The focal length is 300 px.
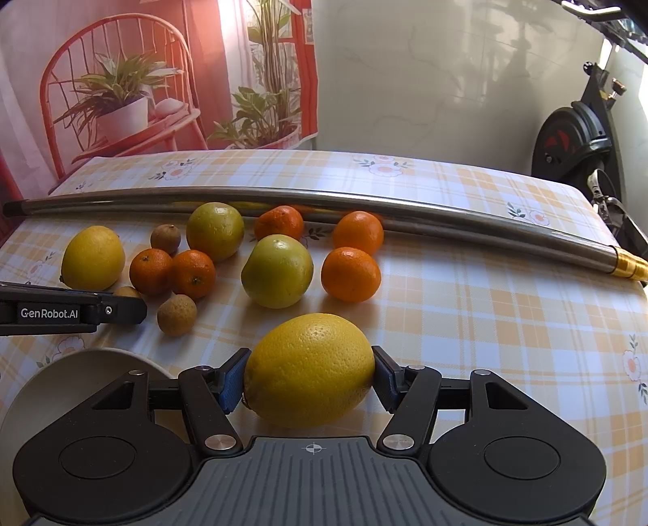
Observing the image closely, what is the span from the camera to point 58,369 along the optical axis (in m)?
0.148

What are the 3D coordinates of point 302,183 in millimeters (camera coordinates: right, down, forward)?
(-8, -107, 312)

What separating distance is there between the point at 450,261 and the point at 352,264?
93mm

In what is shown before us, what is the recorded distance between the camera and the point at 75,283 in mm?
194

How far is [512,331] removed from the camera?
6.97 inches

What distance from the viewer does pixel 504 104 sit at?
0.917 meters

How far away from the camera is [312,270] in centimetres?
19.2

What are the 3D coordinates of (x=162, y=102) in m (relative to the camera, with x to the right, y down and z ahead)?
(-0.381, -0.467, 0.610)

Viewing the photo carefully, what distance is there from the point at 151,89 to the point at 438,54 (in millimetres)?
1040

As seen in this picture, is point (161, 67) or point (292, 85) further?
point (292, 85)

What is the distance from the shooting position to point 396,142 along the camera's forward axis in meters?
1.195

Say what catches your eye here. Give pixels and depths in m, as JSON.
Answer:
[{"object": "cloth", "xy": [486, 308], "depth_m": 0.193}, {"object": "fruit", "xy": [276, 271], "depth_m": 0.179}]

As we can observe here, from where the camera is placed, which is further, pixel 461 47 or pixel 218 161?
pixel 461 47

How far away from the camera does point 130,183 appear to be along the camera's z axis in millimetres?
359

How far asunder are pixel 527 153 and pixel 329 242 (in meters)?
1.377

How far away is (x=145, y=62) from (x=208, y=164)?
485 millimetres

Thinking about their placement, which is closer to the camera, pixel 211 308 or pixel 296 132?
pixel 211 308

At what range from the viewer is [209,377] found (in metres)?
0.095
